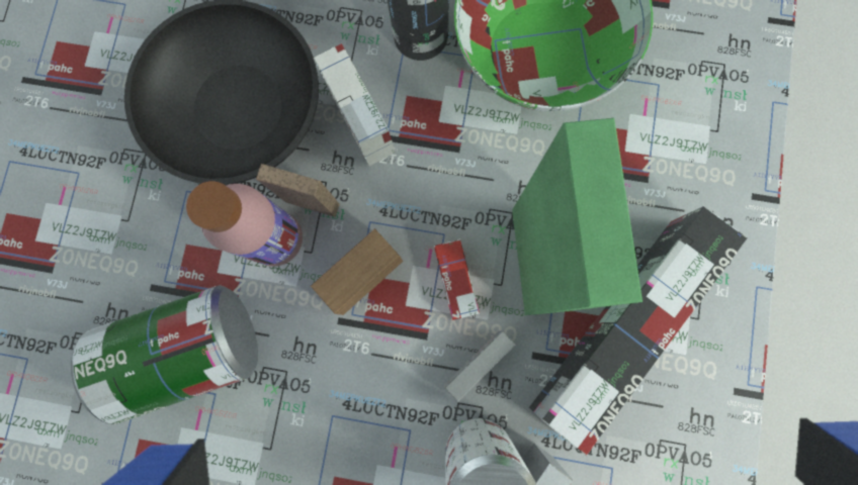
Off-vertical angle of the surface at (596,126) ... 90°
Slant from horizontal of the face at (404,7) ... 90°
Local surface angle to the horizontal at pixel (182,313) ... 35°
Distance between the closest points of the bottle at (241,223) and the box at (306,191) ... 0.8 centimeters
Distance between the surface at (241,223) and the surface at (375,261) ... 10.8 centimeters
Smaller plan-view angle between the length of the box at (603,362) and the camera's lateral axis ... 51°
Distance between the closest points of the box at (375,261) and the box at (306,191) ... 3.8 centimeters
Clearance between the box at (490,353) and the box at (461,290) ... 2.1 centimeters
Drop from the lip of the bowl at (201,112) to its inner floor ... 3.6 centimeters
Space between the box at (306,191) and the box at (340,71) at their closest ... 4.2 centimeters
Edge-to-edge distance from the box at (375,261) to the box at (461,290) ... 2.8 centimeters
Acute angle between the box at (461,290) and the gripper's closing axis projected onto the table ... 78°
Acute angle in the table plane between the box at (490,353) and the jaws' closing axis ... 42°
